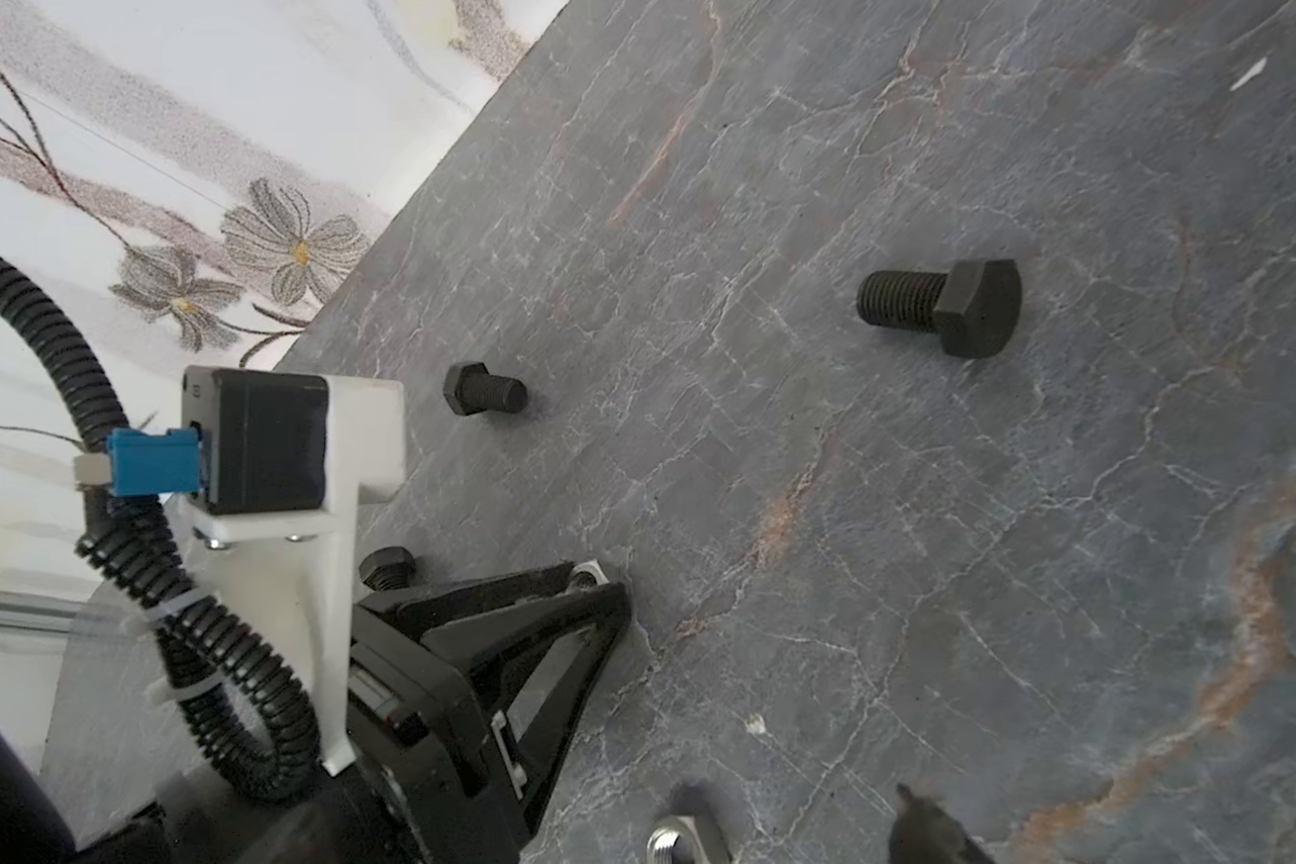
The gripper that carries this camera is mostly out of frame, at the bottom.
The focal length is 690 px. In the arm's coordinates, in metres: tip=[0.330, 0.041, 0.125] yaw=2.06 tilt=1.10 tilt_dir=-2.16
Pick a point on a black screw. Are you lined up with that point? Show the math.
Black screw: pixel (384, 566)
Where the gripper would land if lowered vertically: (919, 821)
Gap right in the picture ≈ -0.229 m
Gap up in the picture ≈ 0.102 m
Picture right, in the arm's axes = (cos(yaw), sin(yaw)) = (cos(2.06), sin(2.06)) = (-0.470, 0.883)
Picture up, in the arm's axes = (-sin(yaw), cos(yaw)) = (-0.883, -0.470)
Move = gap right × picture right + gap up × picture up = -0.229 × (-0.470, 0.883) + 0.102 × (-0.883, -0.470) = (0.018, -0.250) m
Goal = tip + move = (0.330, 0.041) + (0.018, -0.250) = (0.348, -0.209) m
Distance to move = √(0.018² + (-0.250)²) = 0.251 m
Lined up (within 0.02 m)? 0.251 ≥ 0.02, so no
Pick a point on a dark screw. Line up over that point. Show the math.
Dark screw: pixel (963, 305)
Where the gripper would land if lowered vertically: (919, 821)
Gap right in the picture ≈ 0.043 m
Gap up in the picture ≈ 0.111 m
Picture right, in the arm's axes = (cos(yaw), sin(yaw)) = (cos(2.06), sin(2.06)) = (-0.470, 0.883)
Picture up, in the arm's axes = (-sin(yaw), cos(yaw)) = (-0.883, -0.470)
Move = gap right × picture right + gap up × picture up = 0.043 × (-0.470, 0.883) + 0.111 × (-0.883, -0.470) = (-0.118, -0.014) m
Goal = tip + move = (0.330, 0.041) + (-0.118, -0.014) = (0.212, 0.027) m
Distance to move = √((-0.118)² + (-0.014)²) = 0.119 m
Lined up before moving (within 0.02 m)? 0.119 ≥ 0.02, so no
